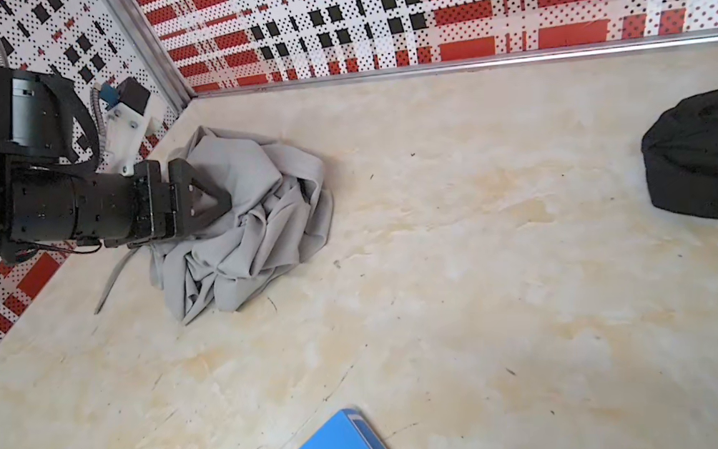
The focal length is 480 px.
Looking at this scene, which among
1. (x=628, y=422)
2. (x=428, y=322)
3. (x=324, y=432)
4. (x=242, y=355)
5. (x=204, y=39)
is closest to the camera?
(x=628, y=422)

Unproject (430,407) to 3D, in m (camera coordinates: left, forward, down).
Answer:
(-0.048, 0.356, 0.124)

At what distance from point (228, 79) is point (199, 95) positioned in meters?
0.092

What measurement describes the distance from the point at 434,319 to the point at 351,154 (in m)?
0.241

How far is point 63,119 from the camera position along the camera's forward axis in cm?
34.5

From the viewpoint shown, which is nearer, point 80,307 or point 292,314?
point 292,314

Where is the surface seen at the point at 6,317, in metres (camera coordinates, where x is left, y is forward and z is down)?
(0.543, 0.641, 0.133)

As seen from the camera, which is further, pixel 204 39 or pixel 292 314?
pixel 204 39

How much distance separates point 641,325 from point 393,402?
168 mm

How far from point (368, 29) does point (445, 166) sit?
0.275 m

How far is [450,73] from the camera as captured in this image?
0.618m

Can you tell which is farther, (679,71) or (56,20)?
(56,20)

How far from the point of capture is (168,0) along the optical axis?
2.474ft

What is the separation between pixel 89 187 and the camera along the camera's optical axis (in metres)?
0.372

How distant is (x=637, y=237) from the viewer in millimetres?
398

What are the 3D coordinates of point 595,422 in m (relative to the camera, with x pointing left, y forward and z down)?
(-0.140, 0.323, 0.115)

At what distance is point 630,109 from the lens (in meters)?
0.484

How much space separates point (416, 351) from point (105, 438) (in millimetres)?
306

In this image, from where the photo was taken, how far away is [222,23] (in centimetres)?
75.9

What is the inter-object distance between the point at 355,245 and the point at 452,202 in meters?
0.097

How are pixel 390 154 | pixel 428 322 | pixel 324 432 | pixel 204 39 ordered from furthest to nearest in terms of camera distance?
1. pixel 204 39
2. pixel 390 154
3. pixel 428 322
4. pixel 324 432

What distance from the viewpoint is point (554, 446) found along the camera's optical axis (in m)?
0.320

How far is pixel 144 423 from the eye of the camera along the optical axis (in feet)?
1.365
